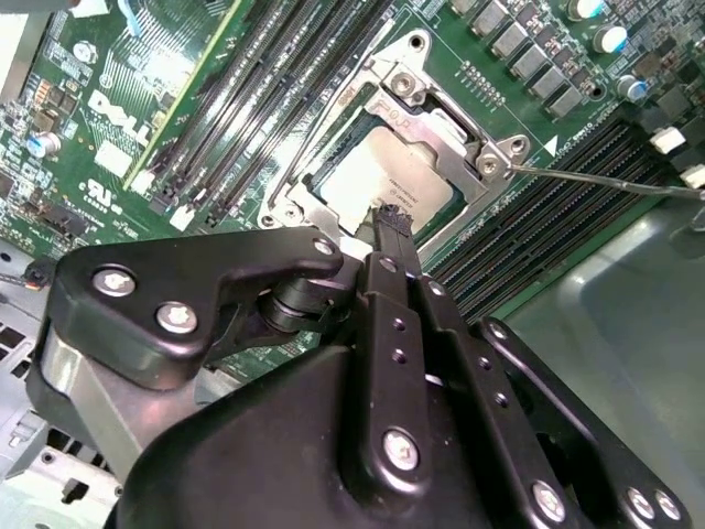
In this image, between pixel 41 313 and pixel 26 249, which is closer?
pixel 26 249

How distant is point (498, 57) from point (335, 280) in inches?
4.15

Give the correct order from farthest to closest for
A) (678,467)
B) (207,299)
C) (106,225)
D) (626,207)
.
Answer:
(106,225) → (626,207) → (678,467) → (207,299)

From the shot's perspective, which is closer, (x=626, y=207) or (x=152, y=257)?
(x=152, y=257)

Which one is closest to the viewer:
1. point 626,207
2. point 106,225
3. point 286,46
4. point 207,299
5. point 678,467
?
point 207,299

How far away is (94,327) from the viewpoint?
0.065 m

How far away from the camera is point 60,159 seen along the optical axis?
0.610ft

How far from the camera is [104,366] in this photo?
6.8 centimetres

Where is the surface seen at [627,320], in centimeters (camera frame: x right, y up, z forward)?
(10.7, -2.3, 16.7)

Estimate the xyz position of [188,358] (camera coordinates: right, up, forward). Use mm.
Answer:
(-25, -15, 67)

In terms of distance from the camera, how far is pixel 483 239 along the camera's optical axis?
0.629 feet

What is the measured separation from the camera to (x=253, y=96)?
16.5 cm

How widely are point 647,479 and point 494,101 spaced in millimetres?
130

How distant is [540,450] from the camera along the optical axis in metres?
0.077

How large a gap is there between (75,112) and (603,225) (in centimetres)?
22.4

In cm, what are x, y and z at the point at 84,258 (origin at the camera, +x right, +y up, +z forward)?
(-4.4, 0.1, 7.1)

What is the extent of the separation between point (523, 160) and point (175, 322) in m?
0.152

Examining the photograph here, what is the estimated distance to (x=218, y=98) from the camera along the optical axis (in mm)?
165

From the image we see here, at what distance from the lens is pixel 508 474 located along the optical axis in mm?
68

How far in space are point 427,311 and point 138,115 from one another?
0.142m

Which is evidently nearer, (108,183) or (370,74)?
(370,74)

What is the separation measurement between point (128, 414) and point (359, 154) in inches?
5.07

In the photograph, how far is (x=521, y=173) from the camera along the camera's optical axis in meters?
0.177
